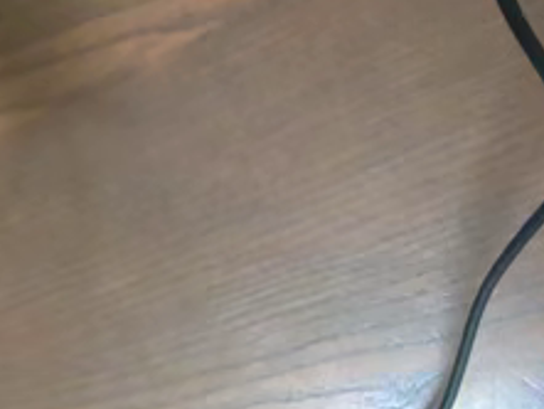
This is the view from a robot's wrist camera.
Operator: Where along the depth axis is the surface at (478, 252), counting from the camera? In metres, please.
Robot: about 0.346 m
Operator: How far apart are the surface at (542, 195) and the surface at (306, 309) in real space, point to point? In metres, please.
Robot: about 0.111 m
Operator: Quick one: depth of the surface at (20, 363)? In metres, please.
Robot: about 0.406 m
Operator: From where the camera stands, is the surface at (542, 195) or the surface at (114, 385) closer?
Robot: the surface at (542, 195)
Operator: So how far away from us is the surface at (87, 89) in this picture? In metres, please.
Robot: about 0.392 m
Operator: Please estimate how far the surface at (478, 252) lies from the surface at (114, 385). In metres, please.
Robot: about 0.183 m
Operator: Checking: how far is the surface at (306, 309) from my camera right now? In metres, please.
Robot: about 0.366 m
